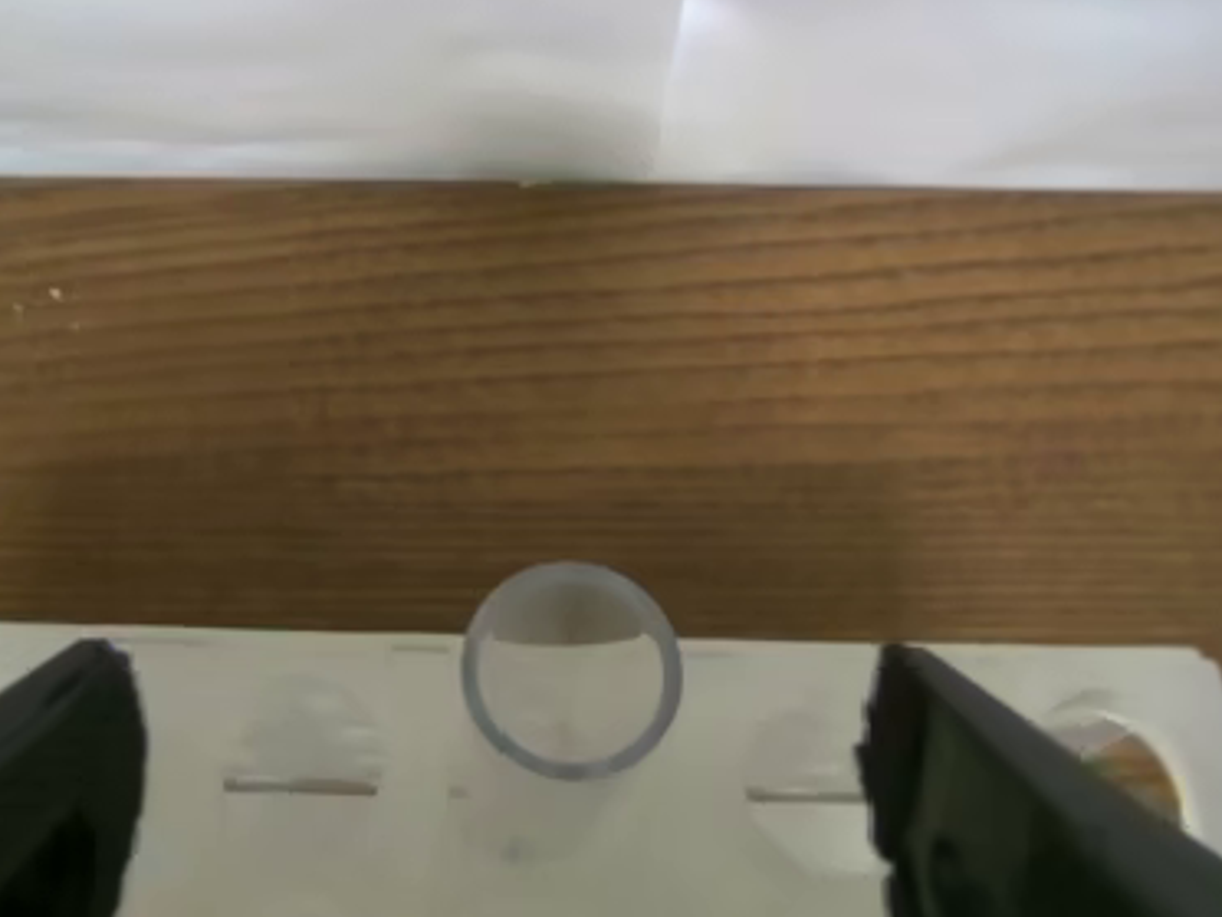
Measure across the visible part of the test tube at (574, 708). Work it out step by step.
Physical size ~ 2.4 cm
Edges: (470, 715), (679, 703)
Size in the image = sqrt((679 - 470)**2 + (715 - 703)**2) = 209 px
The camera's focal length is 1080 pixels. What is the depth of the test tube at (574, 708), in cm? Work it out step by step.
Depth = focal length * physical size / size in the image = 1080 * 2.4 / 209 = 12.4 cm
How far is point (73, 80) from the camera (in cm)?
25.9
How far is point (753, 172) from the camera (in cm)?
27.7
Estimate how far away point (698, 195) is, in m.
0.28
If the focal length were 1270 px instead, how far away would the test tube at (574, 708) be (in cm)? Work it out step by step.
Depth = focal length * physical size / size in the image = 1270 * 2.4 / 209 = 14.6 cm
